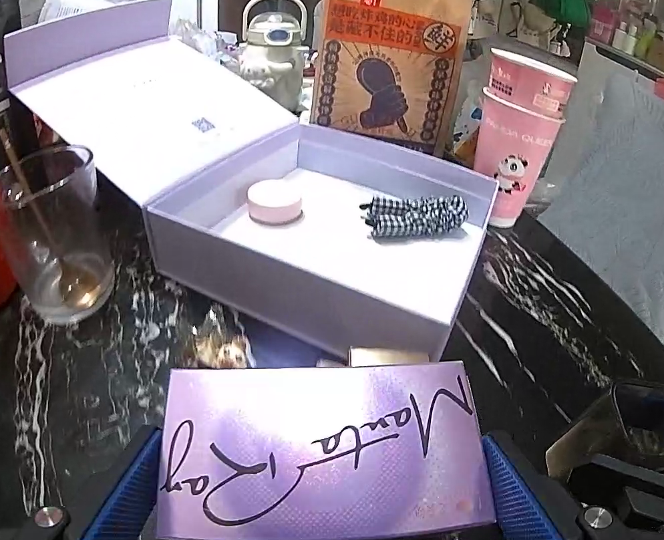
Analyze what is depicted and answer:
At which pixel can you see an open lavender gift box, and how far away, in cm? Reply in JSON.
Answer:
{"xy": [322, 293], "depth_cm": 23.8}

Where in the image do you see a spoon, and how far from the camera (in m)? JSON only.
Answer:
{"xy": [81, 287], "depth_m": 0.248}

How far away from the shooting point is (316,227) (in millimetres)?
367

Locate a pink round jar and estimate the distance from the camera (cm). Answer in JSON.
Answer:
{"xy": [275, 202], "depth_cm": 35.6}

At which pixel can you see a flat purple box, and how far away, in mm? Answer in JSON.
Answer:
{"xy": [322, 453], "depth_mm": 98}

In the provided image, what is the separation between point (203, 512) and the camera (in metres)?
0.09

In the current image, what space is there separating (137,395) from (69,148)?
7.25 inches

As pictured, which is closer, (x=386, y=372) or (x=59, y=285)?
(x=386, y=372)

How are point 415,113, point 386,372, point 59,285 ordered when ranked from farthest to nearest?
point 415,113, point 59,285, point 386,372

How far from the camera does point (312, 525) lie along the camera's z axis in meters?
0.09

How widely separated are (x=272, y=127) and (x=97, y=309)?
0.24 metres

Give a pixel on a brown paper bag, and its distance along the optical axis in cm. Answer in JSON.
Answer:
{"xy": [389, 59], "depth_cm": 38.9}

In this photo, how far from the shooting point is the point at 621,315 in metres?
0.33

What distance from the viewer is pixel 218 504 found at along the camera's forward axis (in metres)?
0.09

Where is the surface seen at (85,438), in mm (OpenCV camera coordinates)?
(-143, 94, 192)

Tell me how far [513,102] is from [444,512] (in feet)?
1.16

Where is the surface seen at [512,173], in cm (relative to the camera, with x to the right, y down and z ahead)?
(17.6, -9.8, 36.9)

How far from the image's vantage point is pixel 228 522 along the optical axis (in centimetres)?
8.4

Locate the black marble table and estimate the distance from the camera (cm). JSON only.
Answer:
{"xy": [121, 399], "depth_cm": 21.6}

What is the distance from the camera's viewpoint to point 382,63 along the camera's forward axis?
393 millimetres

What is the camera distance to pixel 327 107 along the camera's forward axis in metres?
0.42

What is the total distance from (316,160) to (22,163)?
30.0cm

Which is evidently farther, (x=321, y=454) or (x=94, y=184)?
(x=94, y=184)
